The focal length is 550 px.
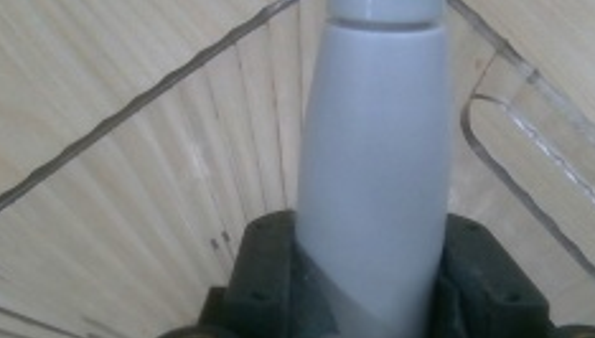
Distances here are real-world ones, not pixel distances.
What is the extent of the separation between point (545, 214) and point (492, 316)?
14.0 cm

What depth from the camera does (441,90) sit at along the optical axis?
8.2cm

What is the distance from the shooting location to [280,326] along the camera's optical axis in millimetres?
71

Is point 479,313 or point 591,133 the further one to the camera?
point 591,133

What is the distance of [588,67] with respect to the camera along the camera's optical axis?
219mm

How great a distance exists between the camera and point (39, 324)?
18.2cm

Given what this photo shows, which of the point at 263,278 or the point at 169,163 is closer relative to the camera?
the point at 263,278

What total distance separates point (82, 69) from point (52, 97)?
0.02 metres

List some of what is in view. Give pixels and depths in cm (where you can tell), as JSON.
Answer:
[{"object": "clear plastic container", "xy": [90, 245]}, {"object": "white handle", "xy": [369, 232], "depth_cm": 8.3}]

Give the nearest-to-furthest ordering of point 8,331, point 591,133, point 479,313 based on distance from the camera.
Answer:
point 479,313 → point 8,331 → point 591,133

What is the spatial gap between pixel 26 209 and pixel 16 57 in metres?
0.07

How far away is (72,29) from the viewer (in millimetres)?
228

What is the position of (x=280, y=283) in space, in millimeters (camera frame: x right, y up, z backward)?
(-2, -16, -77)

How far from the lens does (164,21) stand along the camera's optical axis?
0.23 metres

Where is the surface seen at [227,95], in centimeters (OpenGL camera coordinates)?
(-2.7, 2.8, -21.6)

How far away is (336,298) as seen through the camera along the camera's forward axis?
8.7cm

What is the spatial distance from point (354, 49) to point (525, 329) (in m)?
0.04

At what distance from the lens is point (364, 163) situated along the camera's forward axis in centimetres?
8.1
